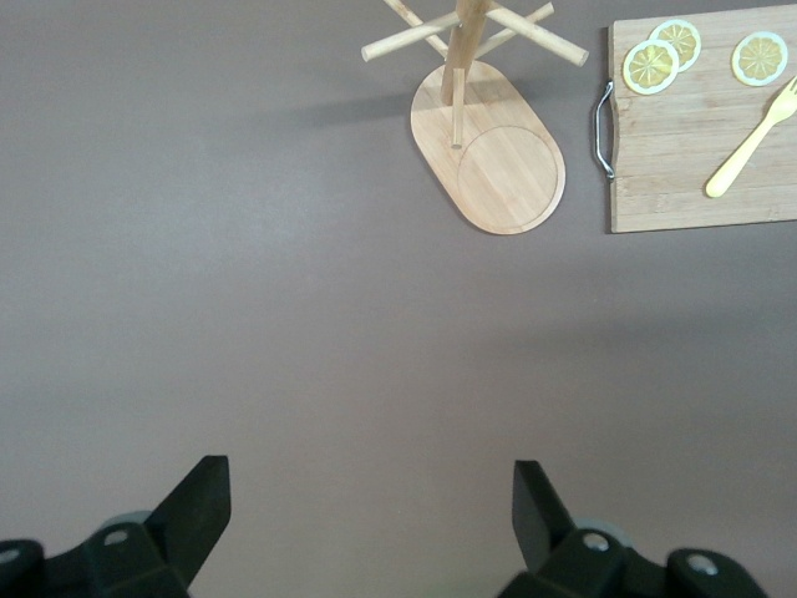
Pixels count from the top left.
Current distance from fingertips to the post at (466,36)? Roughly is fine. Tell me briefly.
Answer:
About 34 centimeters from the post at (466,36).
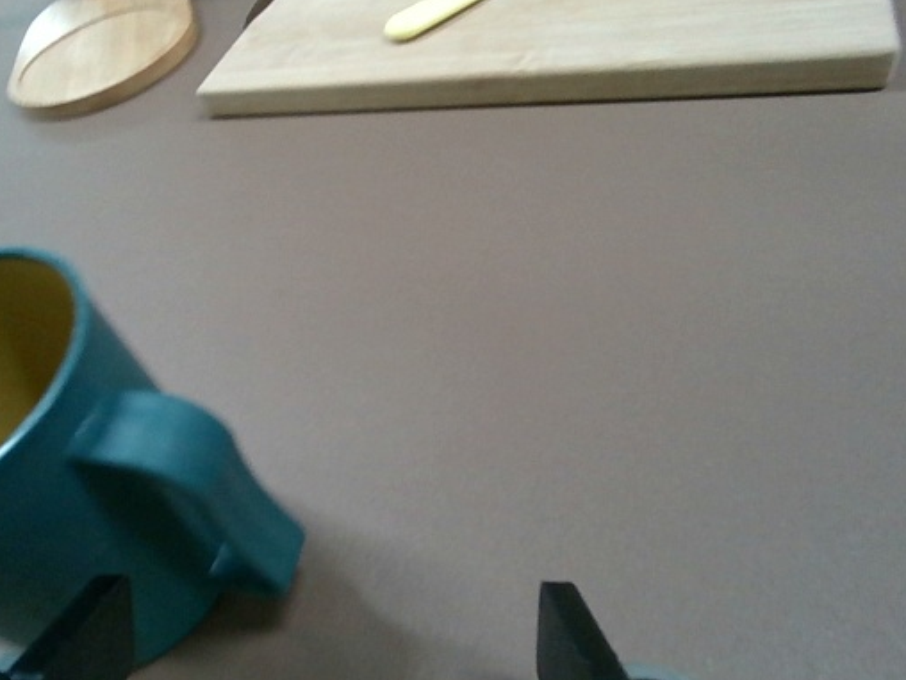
Current distance from fingertips to the plain brown table covering at (614,348)? Roughly is fine. Tell me briefly.
Answer:
About 13 centimeters from the plain brown table covering at (614,348).
